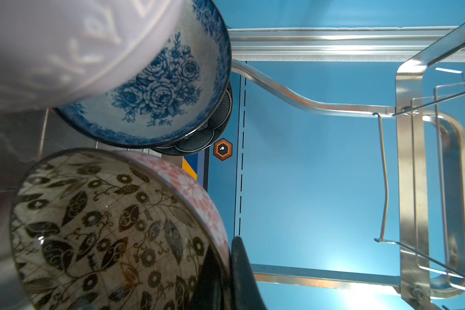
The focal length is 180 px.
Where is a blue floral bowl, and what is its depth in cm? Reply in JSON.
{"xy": [157, 107], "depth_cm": 15.9}
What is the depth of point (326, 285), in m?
0.216
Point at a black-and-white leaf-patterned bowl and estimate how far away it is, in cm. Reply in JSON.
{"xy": [201, 139], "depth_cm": 21.1}
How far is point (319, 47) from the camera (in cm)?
37.7
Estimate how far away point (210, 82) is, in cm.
14.7
